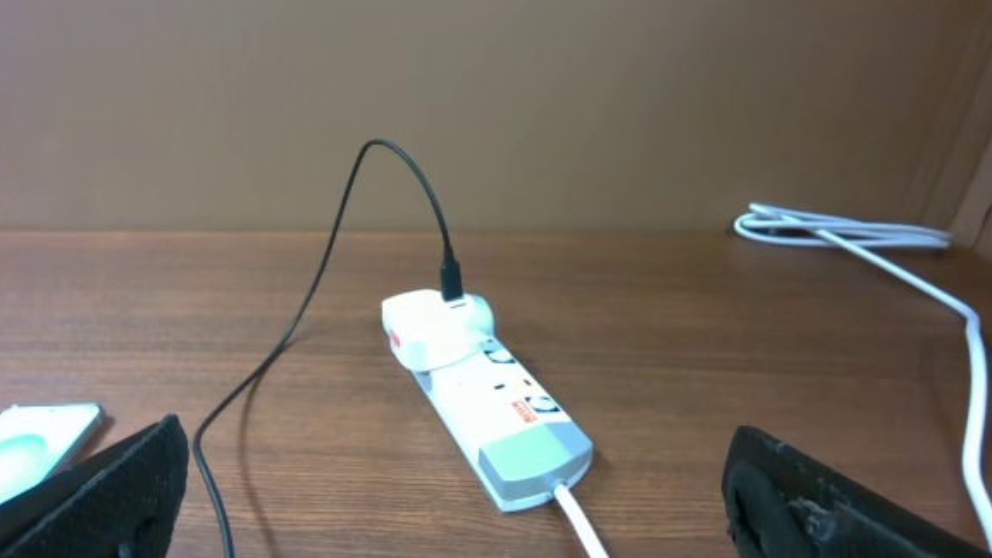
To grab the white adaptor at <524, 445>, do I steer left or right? Pretty sure it's right.
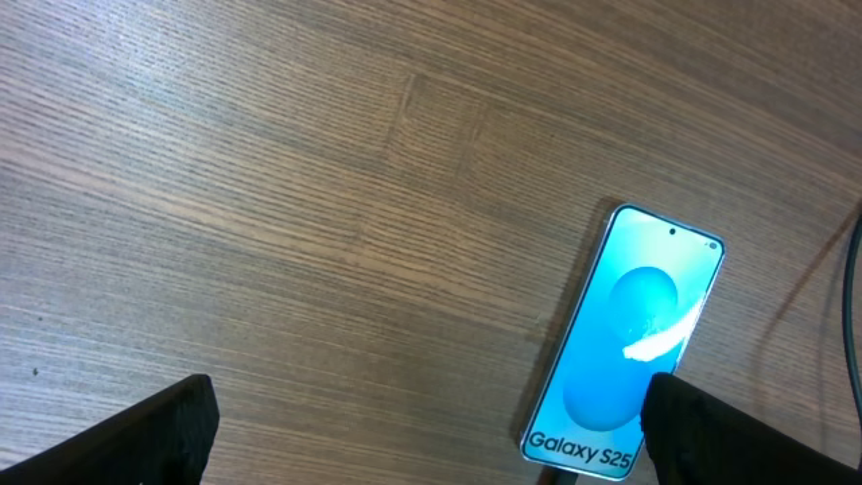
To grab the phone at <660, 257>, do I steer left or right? Pretty sure it's right.
